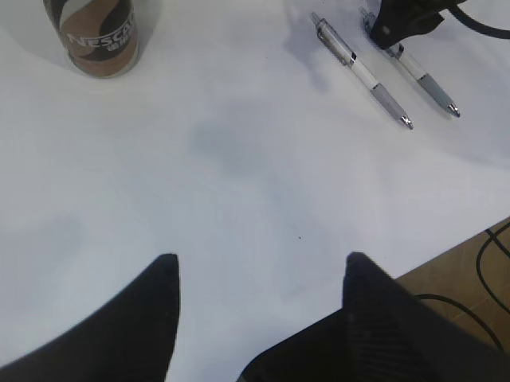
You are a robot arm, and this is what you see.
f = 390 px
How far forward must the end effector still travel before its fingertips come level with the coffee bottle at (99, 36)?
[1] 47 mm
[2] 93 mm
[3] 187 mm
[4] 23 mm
[3]
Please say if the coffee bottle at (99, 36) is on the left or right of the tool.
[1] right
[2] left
[2]
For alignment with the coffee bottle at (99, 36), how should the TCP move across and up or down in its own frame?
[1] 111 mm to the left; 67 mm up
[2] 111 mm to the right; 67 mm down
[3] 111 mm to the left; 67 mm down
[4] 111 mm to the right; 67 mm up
[1]
